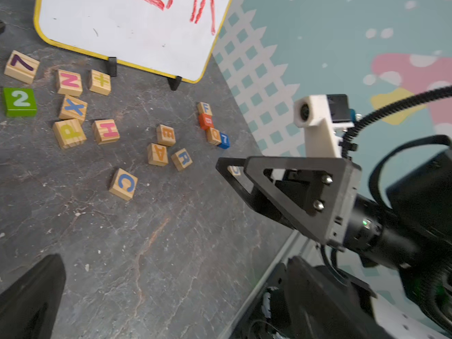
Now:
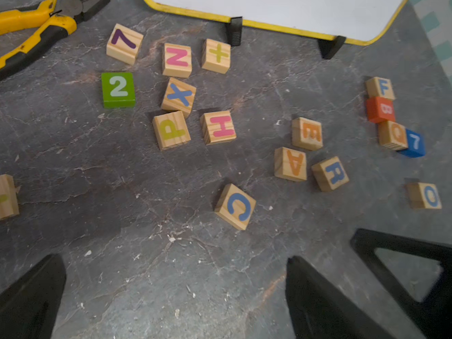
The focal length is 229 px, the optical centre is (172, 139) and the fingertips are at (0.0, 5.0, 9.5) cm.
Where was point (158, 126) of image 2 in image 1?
[59, 129]
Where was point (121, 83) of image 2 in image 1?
[23, 96]
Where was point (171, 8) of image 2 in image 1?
[62, 44]
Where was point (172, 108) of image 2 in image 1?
[69, 116]
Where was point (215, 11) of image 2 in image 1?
[95, 51]
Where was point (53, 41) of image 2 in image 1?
out of view
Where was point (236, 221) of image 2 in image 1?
[125, 192]
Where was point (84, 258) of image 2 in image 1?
out of view
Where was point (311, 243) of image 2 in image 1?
[175, 204]
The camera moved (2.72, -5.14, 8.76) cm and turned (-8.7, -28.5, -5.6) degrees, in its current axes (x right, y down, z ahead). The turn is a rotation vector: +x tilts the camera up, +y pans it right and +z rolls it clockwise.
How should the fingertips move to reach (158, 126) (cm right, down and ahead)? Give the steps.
Match in image 1: (59, 129)
Lens distortion: small
With the camera's turn undone = (59, 129) rotated by (8.7, 28.5, 5.6) degrees = (183, 91)
Disparity in y = 91 - 126 = -35 px
Pixels from centre = 91 - 139 = -48 px
Depth = (focal length * move down - pixels from centre * move ahead) / disparity = (229 * (-5.14) - (-48) * 8.76) / (-35) = (-1177.06 - (-420.48)) / (-35) = -756.58 / (-35) = 21.6 cm
Right of the camera = (x - centre x) * depth / focal length = (158 - 172) * 21.6 / 229 = -1.3 cm
Down from the camera = (y - centre y) * depth / focal length = (126 - 139) * 21.6 / 229 = -1.2 cm
From the fingertips = (right, down, depth) - fingertips = (-1.3, -1.2, 21.6) - (0.0, 5.0, 9.5) = (-1.3, -6.2, 12.1) cm
Between the fingers? no
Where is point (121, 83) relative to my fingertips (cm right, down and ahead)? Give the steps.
Match in image 1: (23, 96)
Lens distortion: small
With the camera's turn undone = (23, 96) rotated by (8.7, 28.5, 5.6) degrees = (157, 61)
Disparity in x = 157 - 121 = 36 px
Pixels from centre = 157 - 172 = -15 px
Depth = (focal length * move right - pixels from centre * move ahead) / disparity = (229 * 2.72 - (-15) * 8.76) / 36 = (622.88 - (-131.4)) / 36 = 754.28 / 36 = 21.0 cm
Right of the camera ~ -4.6 cm
Down from the camera ~ -4.8 cm
From the fingertips = (right, down, depth) - fingertips = (-4.6, -4.8, 21.0) - (0.0, 5.0, 9.5) = (-4.6, -9.8, 11.5) cm
Between the fingers? no
